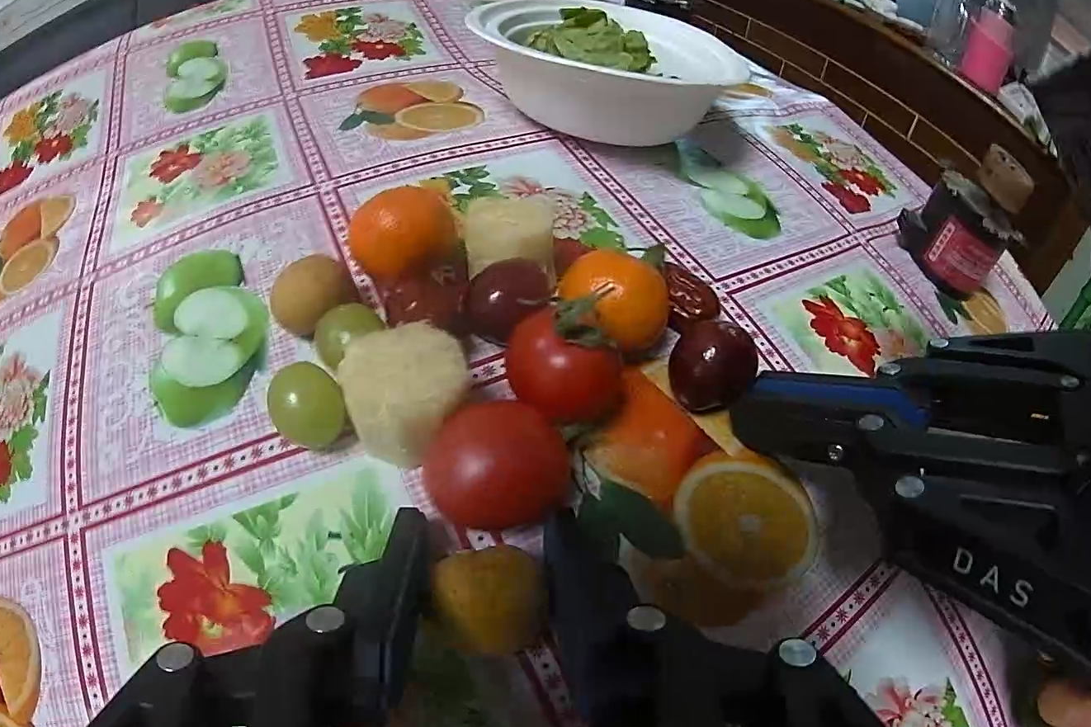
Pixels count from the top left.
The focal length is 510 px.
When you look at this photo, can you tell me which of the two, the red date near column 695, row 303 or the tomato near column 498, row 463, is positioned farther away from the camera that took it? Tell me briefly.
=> My answer is the red date.
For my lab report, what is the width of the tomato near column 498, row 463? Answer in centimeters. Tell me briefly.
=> My estimate is 3.5 cm.
